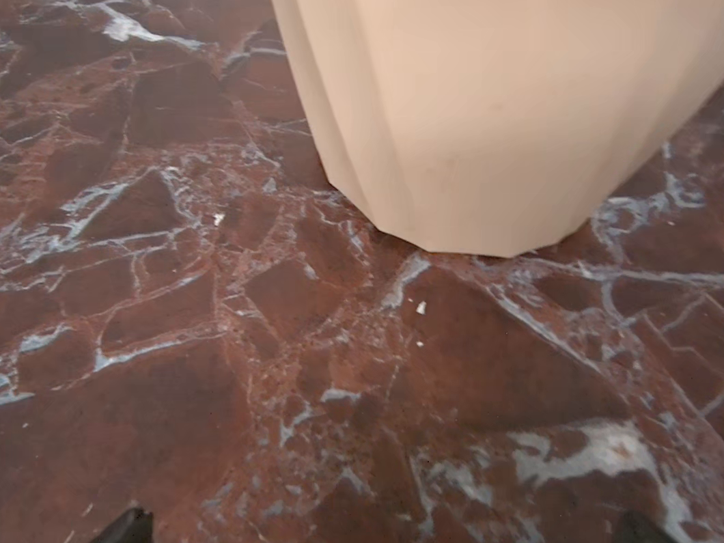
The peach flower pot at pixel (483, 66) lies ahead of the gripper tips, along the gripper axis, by 2.6 in.
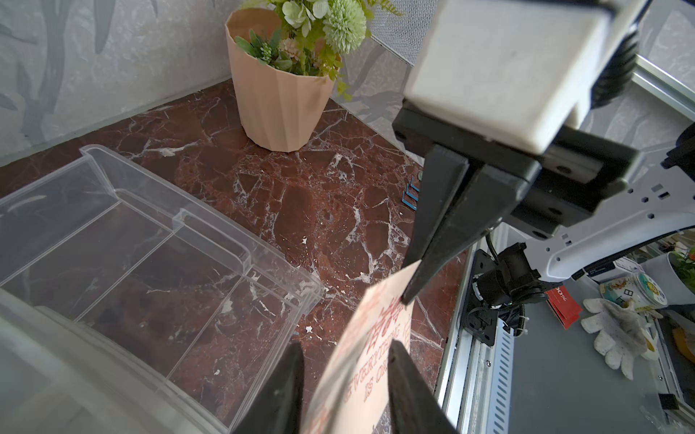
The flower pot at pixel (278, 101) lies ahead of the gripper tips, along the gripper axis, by 15.6 in.
